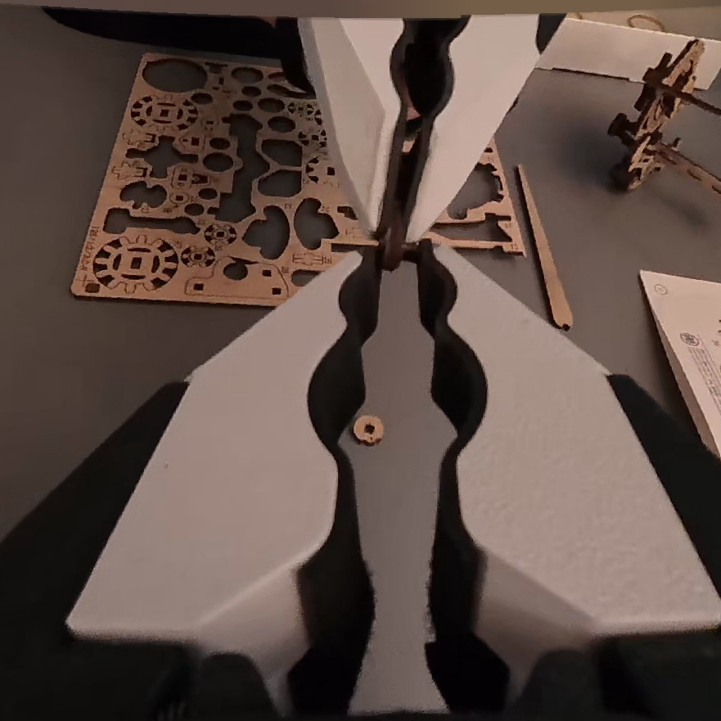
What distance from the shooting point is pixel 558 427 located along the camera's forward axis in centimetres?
8.6

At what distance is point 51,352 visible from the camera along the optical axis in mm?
235

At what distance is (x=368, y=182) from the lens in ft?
0.461

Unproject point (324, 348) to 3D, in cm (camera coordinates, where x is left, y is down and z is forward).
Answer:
(0.5, -0.3, 10.2)

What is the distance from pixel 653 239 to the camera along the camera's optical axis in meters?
0.313

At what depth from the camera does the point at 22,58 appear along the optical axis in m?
0.326

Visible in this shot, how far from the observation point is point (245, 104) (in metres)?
0.327

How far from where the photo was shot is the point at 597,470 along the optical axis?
80mm

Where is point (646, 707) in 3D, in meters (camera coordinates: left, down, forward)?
(-0.025, 0.030, 0.059)

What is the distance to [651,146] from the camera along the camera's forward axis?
30.7 cm

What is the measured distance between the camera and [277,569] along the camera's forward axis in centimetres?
7.2
